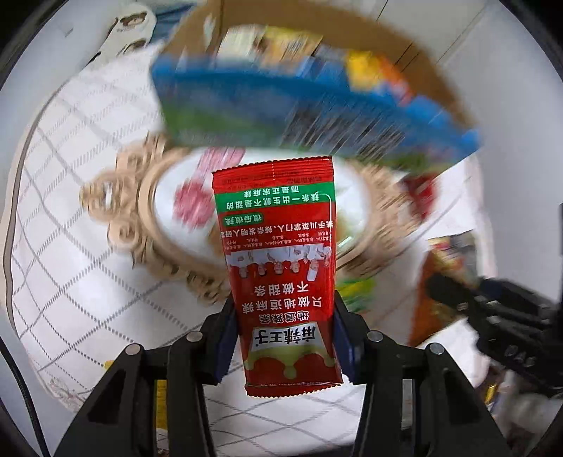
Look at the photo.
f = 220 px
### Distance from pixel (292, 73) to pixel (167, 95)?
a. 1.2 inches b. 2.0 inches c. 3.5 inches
c

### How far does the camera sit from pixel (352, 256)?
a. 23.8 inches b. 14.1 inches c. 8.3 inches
c

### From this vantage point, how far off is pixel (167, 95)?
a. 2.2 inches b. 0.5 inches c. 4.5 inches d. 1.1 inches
c

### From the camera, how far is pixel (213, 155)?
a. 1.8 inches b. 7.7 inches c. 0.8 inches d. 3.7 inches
b

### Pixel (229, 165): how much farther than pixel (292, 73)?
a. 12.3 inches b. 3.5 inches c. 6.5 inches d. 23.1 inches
b

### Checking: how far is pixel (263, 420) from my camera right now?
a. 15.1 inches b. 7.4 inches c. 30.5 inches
b

